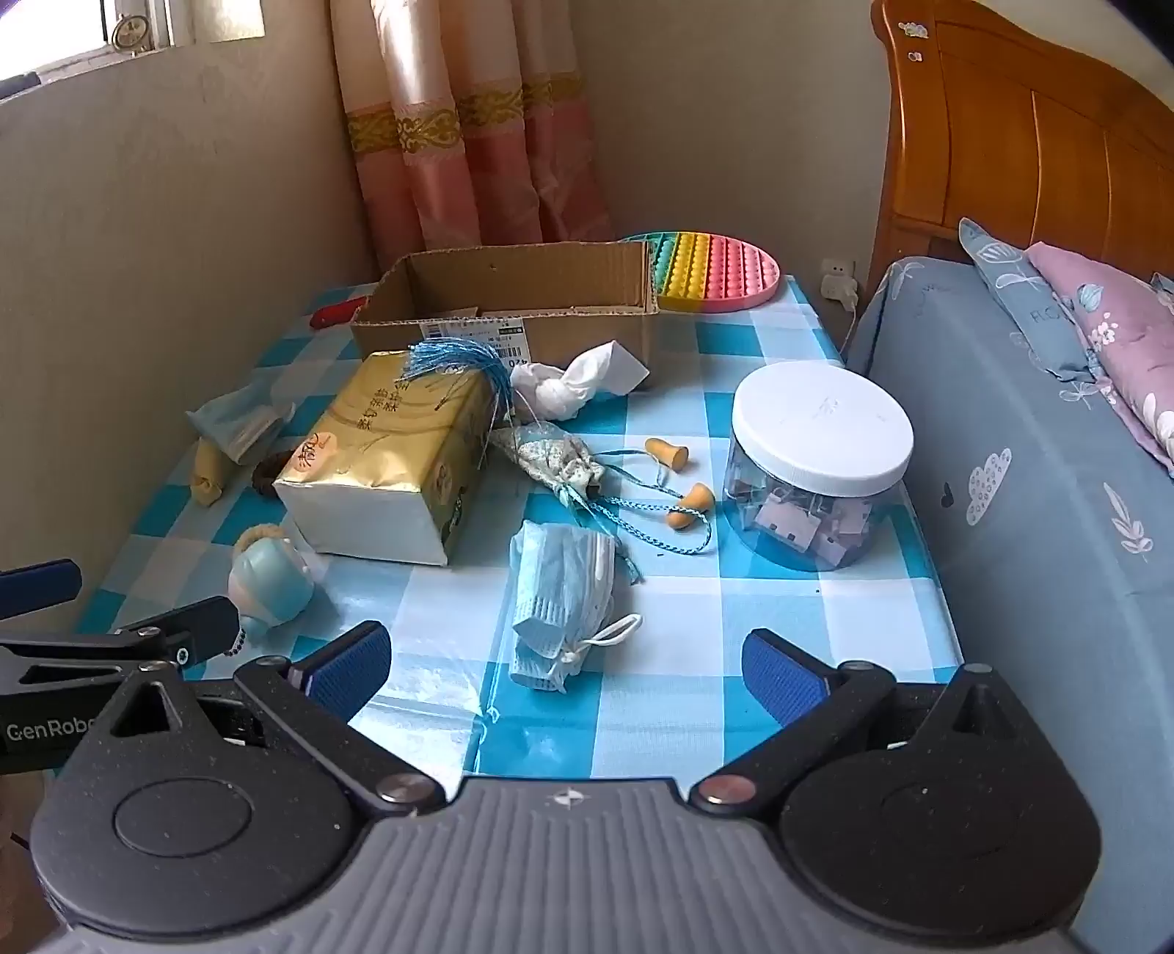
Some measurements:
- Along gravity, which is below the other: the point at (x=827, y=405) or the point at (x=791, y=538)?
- The point at (x=791, y=538)
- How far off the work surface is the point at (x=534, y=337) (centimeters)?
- 4.8 centimeters
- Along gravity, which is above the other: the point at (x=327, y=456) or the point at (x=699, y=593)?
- The point at (x=327, y=456)
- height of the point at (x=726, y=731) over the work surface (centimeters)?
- 0.0 centimeters
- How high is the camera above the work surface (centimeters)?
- 23.0 centimeters
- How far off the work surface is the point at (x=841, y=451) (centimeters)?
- 6.9 centimeters
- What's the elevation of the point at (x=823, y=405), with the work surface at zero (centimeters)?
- 7.0 centimeters
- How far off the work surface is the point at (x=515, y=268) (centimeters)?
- 5.0 centimeters
